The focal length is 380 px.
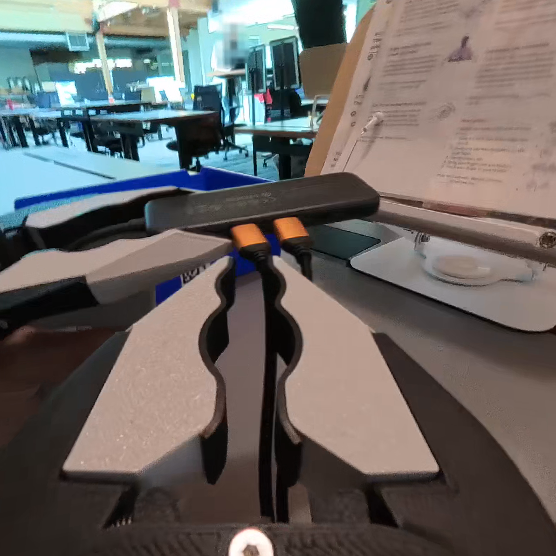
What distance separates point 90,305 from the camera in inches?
5.98

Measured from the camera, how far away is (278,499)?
210mm

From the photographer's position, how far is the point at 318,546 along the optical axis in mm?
50

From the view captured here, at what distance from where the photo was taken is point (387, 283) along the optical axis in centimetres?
46.1

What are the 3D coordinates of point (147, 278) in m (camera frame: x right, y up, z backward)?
(-0.057, -0.001, -0.158)

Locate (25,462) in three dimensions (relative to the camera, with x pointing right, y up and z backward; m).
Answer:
(-0.044, -0.032, -0.060)

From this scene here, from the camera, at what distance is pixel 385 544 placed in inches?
1.98

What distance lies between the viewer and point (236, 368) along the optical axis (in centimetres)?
31.9

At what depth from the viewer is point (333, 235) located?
0.611 meters

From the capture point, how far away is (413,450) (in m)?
0.068

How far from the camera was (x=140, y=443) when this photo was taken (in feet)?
0.212
